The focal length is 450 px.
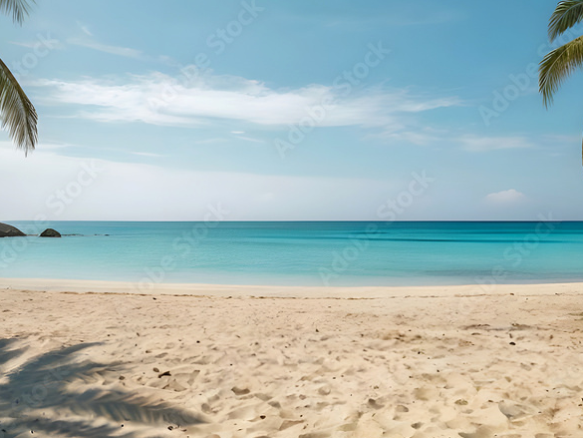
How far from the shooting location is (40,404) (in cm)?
391

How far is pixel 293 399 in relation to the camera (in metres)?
4.41

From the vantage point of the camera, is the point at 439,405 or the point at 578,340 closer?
the point at 439,405

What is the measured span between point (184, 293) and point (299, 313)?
225 inches

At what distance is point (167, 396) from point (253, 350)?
1786 mm

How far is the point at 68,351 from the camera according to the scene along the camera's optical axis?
18.2 feet

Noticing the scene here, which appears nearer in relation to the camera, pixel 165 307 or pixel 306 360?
pixel 306 360

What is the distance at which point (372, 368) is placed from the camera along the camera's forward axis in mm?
5343

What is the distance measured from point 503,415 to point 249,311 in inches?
242

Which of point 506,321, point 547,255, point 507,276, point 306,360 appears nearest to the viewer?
point 306,360

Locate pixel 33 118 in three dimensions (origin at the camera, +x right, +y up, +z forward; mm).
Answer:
(-5211, 2031, 8678)

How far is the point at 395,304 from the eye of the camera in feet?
37.6

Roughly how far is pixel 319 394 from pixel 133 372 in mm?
2091

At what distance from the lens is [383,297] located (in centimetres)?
1344

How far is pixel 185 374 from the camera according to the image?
5004 mm

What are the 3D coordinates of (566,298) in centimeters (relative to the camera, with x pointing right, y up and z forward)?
(721, -208, 1246)

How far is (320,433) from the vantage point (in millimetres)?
3691

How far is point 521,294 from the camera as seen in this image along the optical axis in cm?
1374

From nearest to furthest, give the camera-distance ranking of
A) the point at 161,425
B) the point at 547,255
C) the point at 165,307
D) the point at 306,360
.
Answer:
the point at 161,425, the point at 306,360, the point at 165,307, the point at 547,255

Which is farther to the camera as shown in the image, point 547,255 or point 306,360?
point 547,255

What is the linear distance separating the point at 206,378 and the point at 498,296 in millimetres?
10262

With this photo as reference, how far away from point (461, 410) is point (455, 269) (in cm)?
2110

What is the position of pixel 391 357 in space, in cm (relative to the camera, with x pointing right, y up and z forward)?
(123, -173, 579)
